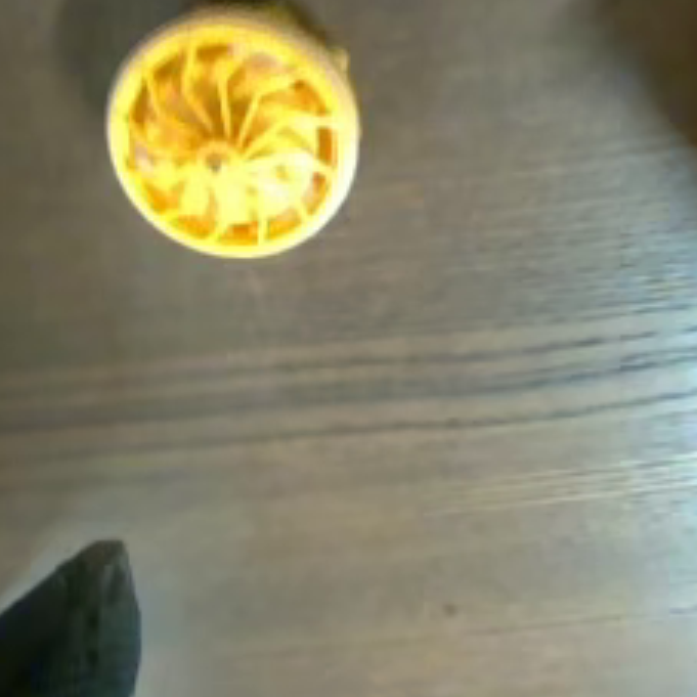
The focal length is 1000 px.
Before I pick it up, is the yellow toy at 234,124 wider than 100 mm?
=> Nope.
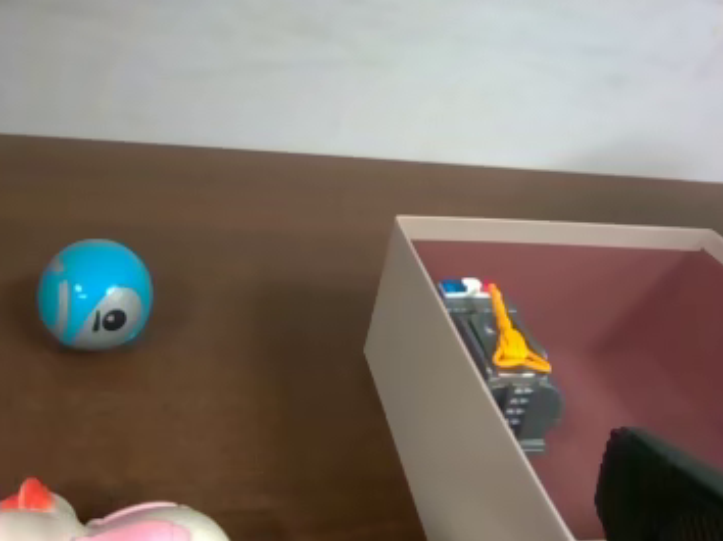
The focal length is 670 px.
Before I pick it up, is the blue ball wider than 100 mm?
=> Nope.
